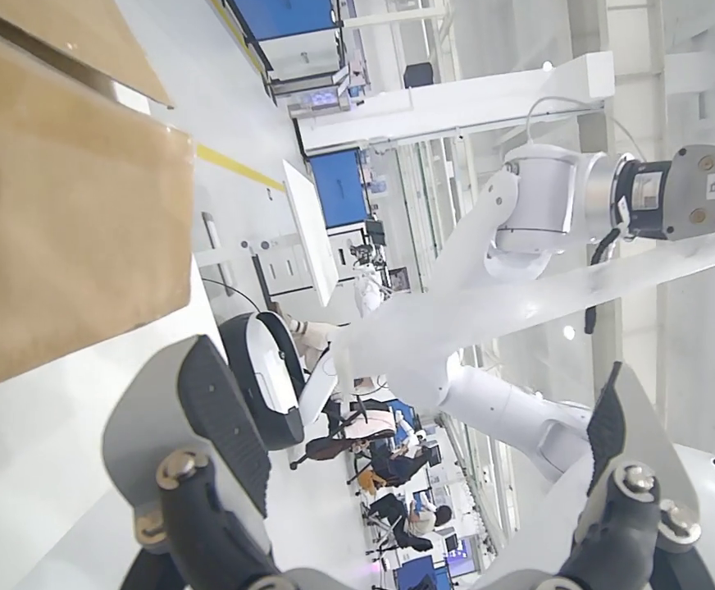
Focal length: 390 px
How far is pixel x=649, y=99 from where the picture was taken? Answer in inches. I'd estimate 205.0 in.
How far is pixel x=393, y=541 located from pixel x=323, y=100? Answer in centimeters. About 603.1 cm, straight-line.
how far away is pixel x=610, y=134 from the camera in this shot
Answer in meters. 5.457 m from the camera.
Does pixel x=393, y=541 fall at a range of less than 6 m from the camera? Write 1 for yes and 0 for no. 1
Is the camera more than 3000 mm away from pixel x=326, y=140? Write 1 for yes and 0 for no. 1
